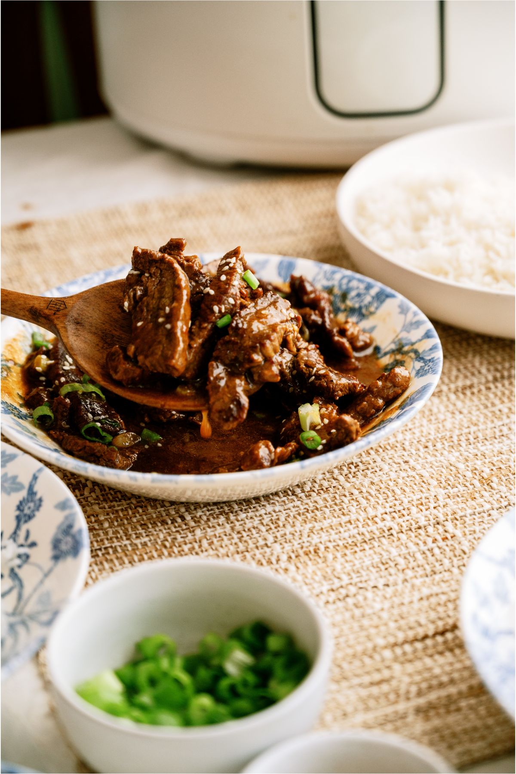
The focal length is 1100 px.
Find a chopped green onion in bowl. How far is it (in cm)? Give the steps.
Location: (201, 679)
Edges: (83, 697), (308, 660)
Span in pixels = √((308 - 83)² + (697 - 660)²) = 228 px
Actual span ≈ 7.0 cm
Distance from the camera = focal length · actual span / span in pixels = 1100 · 7.0 / 228 = 33.8 cm
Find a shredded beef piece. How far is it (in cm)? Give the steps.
Location: (249, 356)
Edges: (213, 424), (280, 297)
Span in pixels = √((280 - 213)² + (424 - 297)²) = 144 px
Actual span ≈ 5.6 cm
Distance from the camera = focal length · actual span / span in pixels = 1100 · 5.6 / 144 = 42.8 cm
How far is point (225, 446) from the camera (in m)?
0.444
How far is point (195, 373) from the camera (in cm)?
44.1
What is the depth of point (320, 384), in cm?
44.6
